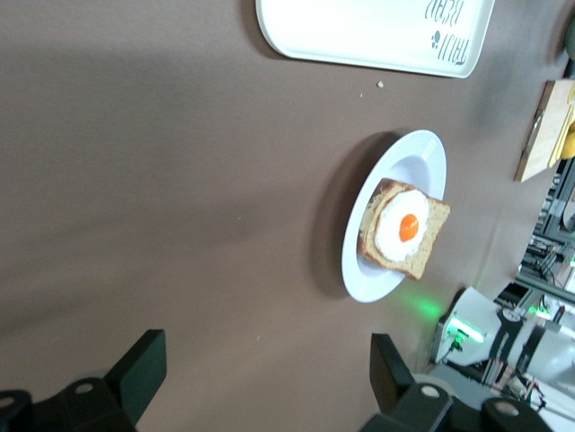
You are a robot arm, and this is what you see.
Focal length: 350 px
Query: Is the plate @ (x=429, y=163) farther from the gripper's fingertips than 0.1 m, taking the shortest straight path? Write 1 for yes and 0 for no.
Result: 1
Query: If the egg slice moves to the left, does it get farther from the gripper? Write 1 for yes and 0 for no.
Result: 0
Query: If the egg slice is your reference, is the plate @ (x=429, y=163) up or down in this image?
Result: up
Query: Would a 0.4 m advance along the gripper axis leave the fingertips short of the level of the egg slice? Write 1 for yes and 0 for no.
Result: 0
